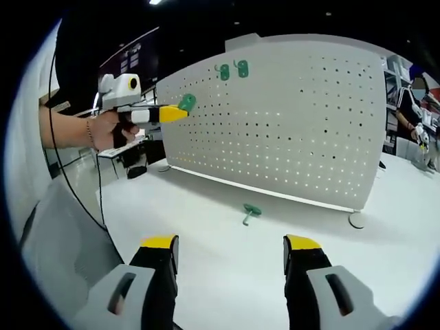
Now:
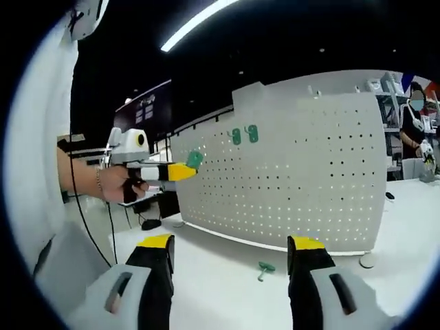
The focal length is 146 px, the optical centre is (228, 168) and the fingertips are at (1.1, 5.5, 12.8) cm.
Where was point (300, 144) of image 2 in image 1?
[294, 86]
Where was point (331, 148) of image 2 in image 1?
[327, 92]
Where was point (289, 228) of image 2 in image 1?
[276, 179]
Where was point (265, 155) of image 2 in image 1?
[254, 92]
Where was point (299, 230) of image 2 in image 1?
[287, 183]
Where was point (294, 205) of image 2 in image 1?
[283, 155]
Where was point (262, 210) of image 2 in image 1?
[249, 158]
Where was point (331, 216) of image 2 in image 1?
[322, 163]
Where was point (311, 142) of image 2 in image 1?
[307, 82]
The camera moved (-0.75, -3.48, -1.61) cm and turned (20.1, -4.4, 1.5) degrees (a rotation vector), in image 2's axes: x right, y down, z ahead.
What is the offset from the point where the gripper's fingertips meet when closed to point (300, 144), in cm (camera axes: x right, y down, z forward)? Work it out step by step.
Match in image 1: (294, 86)
Lens distortion: too large to triangulate
Depth by eye ≈ 29.0 cm
Right of the camera ≈ 15.7 cm
Down from the camera ≈ -5.3 cm
Offset = (right, down, depth) − fingertips = (15.7, -5.3, 29.0) − (1.1, 5.5, 12.8) = (14.6, -10.8, 16.2) cm
Between the fingers? no
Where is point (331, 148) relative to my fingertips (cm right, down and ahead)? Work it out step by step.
Match in image 1: (327, 92)
Lens distortion: too large to triangulate
Depth by eye ≈ 24.8 cm
Right of the camera ≈ 21.4 cm
Down from the camera ≈ -4.2 cm
Offset = (right, down, depth) − fingertips = (21.4, -4.2, 24.8) − (1.1, 5.5, 12.8) = (20.3, -9.7, 12.0) cm
Between the fingers? no
